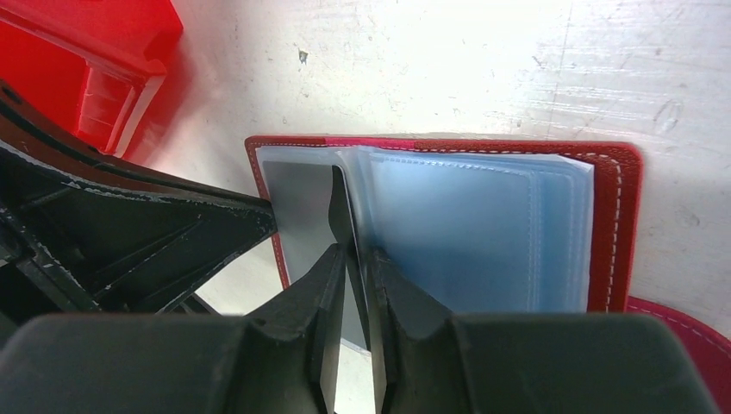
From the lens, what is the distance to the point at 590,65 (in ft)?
0.270

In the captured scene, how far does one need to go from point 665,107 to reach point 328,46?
0.323 ft

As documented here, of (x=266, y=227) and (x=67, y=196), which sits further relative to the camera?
(x=266, y=227)

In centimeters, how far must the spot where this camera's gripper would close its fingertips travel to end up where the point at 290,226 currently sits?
4.4

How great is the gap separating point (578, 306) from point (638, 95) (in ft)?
0.178

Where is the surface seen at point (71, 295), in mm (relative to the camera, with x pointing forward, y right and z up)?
(132, -104, -32)

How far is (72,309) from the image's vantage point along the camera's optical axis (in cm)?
13.4

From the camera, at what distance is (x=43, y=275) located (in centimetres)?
12.4

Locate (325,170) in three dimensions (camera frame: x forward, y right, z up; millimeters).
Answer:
(145, -14, 14)

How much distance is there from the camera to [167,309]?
0.517ft

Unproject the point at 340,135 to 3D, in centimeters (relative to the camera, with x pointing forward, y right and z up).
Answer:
(14.2, -0.8, 2.7)

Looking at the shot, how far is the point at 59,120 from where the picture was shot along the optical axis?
226 millimetres

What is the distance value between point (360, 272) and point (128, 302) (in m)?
0.096

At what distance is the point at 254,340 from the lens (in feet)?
0.126

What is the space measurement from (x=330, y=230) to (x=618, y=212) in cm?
10.4

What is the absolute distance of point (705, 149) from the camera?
0.075m

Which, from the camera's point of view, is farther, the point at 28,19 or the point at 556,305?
the point at 28,19

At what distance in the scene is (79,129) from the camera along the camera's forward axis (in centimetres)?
21.8

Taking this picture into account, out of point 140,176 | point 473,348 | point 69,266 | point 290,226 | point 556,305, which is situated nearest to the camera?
point 473,348

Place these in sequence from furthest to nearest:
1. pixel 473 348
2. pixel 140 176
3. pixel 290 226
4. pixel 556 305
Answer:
pixel 290 226
pixel 140 176
pixel 556 305
pixel 473 348

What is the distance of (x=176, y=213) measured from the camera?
15.5 centimetres

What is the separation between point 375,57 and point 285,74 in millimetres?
47

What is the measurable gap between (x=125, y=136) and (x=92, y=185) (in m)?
0.108

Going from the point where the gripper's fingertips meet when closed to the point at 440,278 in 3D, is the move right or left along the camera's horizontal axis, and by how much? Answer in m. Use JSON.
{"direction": "right", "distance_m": 0.029}

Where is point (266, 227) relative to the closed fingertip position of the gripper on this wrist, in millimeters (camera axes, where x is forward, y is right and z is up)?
(32, -43, 8)

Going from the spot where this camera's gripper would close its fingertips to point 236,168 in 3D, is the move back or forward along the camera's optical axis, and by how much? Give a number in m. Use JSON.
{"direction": "forward", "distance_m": 0.056}

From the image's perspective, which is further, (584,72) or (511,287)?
(511,287)
